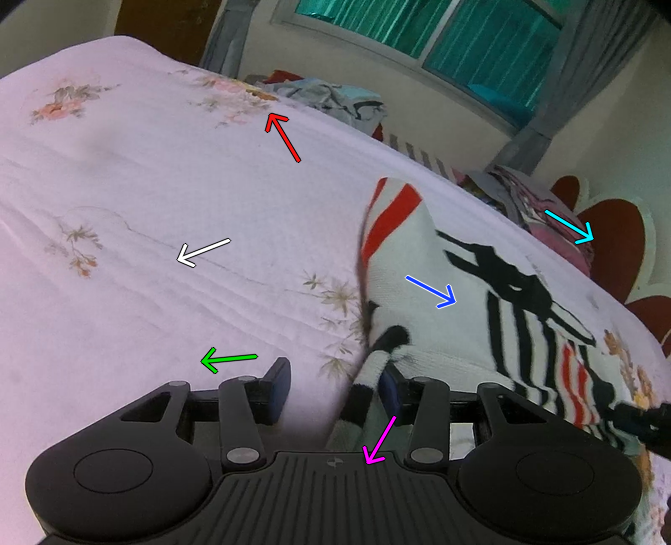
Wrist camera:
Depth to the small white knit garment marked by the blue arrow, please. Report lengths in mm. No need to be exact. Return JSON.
{"value_mm": 253}

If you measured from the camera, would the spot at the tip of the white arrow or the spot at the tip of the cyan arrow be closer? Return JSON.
{"value": "spot at the tip of the white arrow"}

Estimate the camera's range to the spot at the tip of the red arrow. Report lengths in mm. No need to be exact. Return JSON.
{"value_mm": 375}

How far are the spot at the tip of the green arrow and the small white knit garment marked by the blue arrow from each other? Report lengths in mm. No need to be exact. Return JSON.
{"value_mm": 199}

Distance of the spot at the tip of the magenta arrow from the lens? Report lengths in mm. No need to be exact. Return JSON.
{"value_mm": 60}

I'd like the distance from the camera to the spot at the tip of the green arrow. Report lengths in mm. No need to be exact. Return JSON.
{"value_mm": 144}

